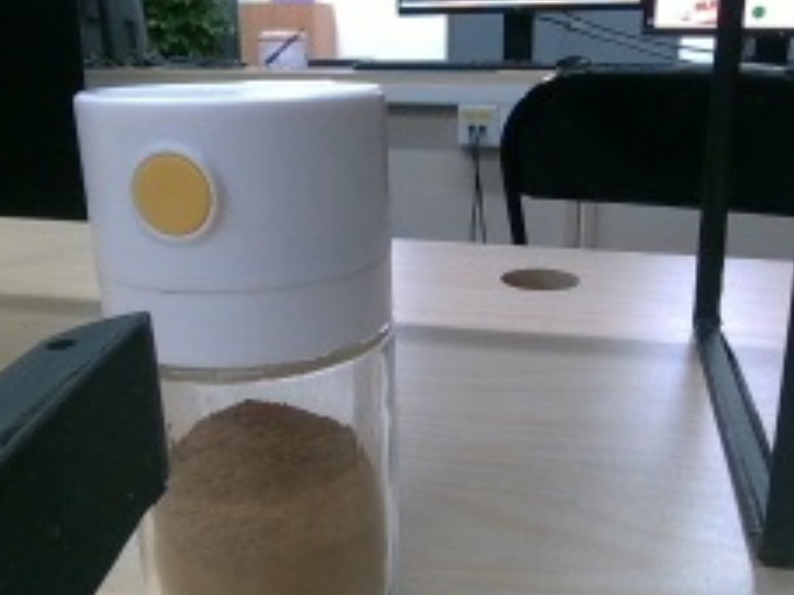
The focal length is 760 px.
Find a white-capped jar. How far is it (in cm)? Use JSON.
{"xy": [232, 169], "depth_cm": 12.8}
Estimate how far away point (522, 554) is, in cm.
21.7
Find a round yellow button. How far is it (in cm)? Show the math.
Pixel: (173, 190)
Endpoints: (141, 162), (201, 222)
Apparent span = sqrt((201 - 141)**2 + (222 - 162)**2) = 85 px
Actual span ~ 1.4 cm
Depth = focal length * actual span / apparent span = 760 * 1.4 / 85 = 12.5 cm
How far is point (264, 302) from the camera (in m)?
0.136
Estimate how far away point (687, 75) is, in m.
0.815
